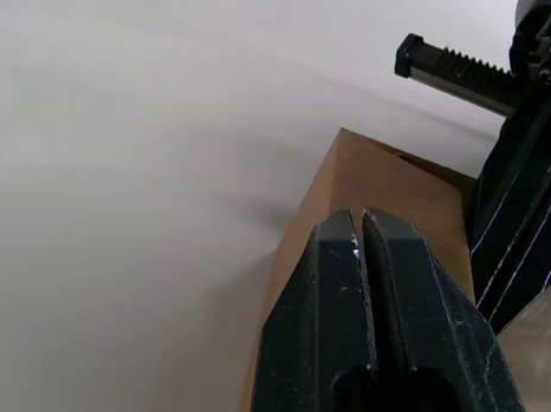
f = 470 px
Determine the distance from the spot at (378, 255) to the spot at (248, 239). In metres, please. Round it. Approximately 0.10 metres
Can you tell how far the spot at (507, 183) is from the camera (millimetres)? Approximately 109 millimetres
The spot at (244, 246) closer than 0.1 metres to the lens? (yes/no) No
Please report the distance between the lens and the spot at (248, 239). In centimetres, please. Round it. Approximately 17 centimetres
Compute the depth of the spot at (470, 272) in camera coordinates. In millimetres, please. Approximately 102 millimetres
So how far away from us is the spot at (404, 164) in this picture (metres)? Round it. Approximately 0.13 metres
